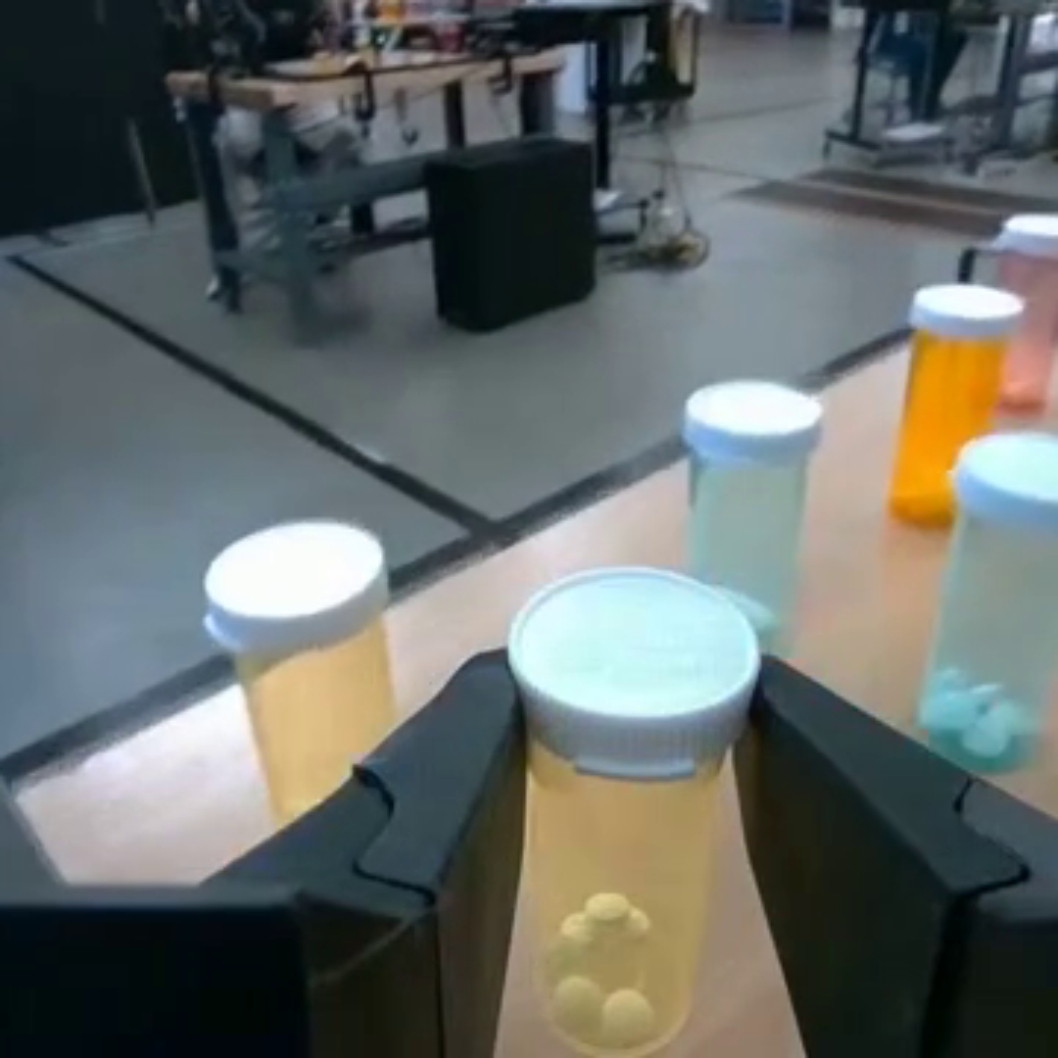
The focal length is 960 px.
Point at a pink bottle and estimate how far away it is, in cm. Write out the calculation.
Pixel: (1044, 239)
Endpoints: (1044, 216), (1044, 404)
Size in the image = 404 − 216 = 188 px
Real size ≈ 6.3 cm
Depth = focal length × real size / size in the image = 960 × 6.3 / 188 = 32.2 cm
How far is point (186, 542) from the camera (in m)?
2.20
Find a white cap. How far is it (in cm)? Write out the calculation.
Pixel: (633, 656)
Endpoints: (515, 674), (756, 674)
Size in the image = 756 − 515 = 241 px
Real size ≈ 2.5 cm
Depth = focal length × real size / size in the image = 960 × 2.5 / 241 = 10.0 cm
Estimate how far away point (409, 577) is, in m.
2.05
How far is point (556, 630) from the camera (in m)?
0.10
